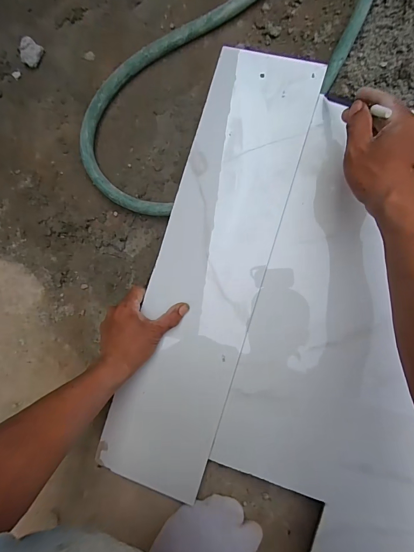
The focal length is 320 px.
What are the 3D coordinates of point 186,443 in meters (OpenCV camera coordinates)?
(-0.027, 0.226, 0.435)

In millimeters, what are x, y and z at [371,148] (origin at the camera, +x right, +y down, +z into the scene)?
(152, -118, 297)

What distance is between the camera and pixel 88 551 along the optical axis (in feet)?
0.57

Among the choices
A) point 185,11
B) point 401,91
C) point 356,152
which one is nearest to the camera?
point 356,152

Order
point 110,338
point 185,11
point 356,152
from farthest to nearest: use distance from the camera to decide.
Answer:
point 185,11 → point 110,338 → point 356,152

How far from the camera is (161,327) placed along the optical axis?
41.8cm

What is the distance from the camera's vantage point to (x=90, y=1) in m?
0.52

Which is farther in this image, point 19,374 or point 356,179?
point 19,374

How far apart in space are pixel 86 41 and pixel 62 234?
316mm

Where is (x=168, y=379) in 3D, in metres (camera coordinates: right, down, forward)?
(-0.053, 0.141, 0.439)

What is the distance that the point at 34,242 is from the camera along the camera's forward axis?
1.644 ft

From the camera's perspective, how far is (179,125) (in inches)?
19.48

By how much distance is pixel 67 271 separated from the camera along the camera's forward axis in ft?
1.61

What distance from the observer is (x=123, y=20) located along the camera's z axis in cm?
51.8

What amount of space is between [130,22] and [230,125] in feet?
0.90

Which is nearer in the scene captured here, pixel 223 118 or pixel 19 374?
pixel 223 118

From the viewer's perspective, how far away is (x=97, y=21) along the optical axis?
519 mm

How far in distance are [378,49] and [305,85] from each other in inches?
6.09

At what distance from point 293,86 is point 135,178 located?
251mm

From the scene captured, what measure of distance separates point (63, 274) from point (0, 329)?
0.414 feet

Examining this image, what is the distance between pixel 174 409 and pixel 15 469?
0.20 meters

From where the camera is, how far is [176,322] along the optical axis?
42.5 cm

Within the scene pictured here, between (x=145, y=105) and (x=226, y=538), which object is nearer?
(x=226, y=538)
